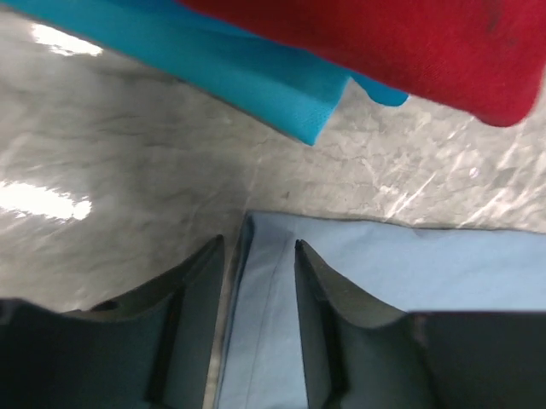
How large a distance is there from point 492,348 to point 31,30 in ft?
0.46

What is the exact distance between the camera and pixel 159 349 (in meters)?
0.07

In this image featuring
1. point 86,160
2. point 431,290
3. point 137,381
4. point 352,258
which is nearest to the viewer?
point 137,381

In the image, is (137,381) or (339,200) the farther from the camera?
(339,200)

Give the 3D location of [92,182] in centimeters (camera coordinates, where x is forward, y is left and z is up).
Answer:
(12.4, 6.7, 0.9)

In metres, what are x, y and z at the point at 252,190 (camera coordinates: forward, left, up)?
(0.151, 0.009, 0.007)

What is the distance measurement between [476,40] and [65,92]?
121 millimetres

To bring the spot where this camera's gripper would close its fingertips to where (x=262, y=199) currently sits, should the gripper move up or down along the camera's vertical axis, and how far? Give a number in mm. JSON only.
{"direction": "up", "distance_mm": 21}

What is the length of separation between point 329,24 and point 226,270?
0.12 meters

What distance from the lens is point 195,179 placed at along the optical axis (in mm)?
139

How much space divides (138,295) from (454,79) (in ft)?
0.30

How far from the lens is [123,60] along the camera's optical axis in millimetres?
116

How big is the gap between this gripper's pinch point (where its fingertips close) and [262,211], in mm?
17

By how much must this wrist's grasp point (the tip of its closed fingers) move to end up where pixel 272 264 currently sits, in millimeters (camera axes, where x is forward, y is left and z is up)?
(17, -6, -11)

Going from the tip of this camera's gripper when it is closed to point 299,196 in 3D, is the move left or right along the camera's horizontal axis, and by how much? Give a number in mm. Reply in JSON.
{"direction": "right", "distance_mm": 19}

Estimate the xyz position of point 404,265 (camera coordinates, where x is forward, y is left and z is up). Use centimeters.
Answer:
(20.6, -8.2, -3.6)

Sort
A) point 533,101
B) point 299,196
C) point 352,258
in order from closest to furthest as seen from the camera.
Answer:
1. point 533,101
2. point 299,196
3. point 352,258

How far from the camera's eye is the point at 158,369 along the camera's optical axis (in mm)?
66

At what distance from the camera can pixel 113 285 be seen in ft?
0.46

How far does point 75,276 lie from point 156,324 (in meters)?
0.09

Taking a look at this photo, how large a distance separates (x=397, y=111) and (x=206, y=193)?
0.10 metres

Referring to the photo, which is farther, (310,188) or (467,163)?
(467,163)

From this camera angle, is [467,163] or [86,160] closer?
[86,160]

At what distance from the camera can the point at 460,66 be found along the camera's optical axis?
7.2 cm

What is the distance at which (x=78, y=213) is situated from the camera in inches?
4.95

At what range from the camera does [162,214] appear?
13.8 cm

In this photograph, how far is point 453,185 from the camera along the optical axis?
0.20m
